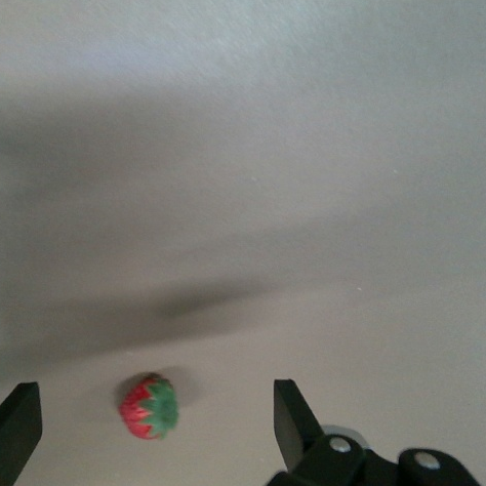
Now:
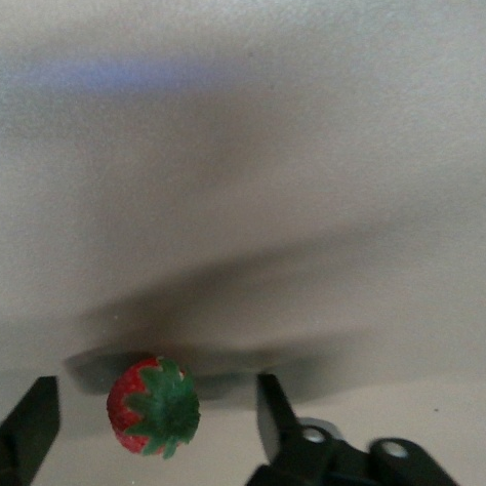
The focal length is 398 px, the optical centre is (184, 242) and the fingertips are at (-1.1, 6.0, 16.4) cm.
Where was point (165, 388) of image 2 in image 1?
[163, 395]
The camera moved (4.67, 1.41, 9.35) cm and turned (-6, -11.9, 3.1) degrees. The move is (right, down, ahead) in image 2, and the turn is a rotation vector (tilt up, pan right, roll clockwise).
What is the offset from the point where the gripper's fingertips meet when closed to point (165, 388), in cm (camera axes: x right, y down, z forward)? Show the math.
Match in image 1: (163, 395)
Lens distortion: small
With the camera's turn undone = (163, 395) rotated by (6, 11.9, -3.1) degrees = (253, 349)
Parallax in x = 253 - 165 = 88 px
Pixels from centre = 253 - 184 = 69 px
Depth = (focal length * move right - pixels from centre * move ahead) / parallax = (398 * 4.67 - 69 * 9.35) / 88 = (1858.66 - 645.15) / 88 = 1213.51 / 88 = 13.8 cm
Right of the camera = (x - centre x) * depth / focal length = (165 - 184) * 13.8 / 398 = -0.7 cm
Down from the camera = (y - centre y) * depth / focal length = (388 - 242) * 13.8 / 398 = 5.1 cm
From the fingertips = (right, down, depth) - fingertips = (-0.7, 5.1, 13.8) - (-1.1, 6.0, 16.4) = (0.4, -0.9, -2.6) cm
Between the fingers? maybe
